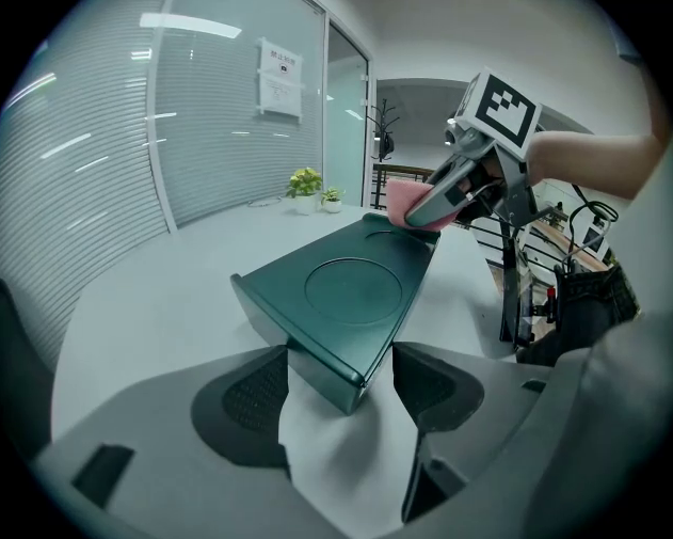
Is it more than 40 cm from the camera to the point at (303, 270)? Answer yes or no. no
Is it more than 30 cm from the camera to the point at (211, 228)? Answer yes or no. yes
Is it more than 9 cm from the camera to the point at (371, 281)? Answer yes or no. yes
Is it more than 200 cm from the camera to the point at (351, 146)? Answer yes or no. no
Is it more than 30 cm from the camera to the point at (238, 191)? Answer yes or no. yes
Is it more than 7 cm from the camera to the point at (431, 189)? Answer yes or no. yes
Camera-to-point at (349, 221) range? approximately 47.6 cm
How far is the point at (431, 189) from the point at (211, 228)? approximately 60.3 cm
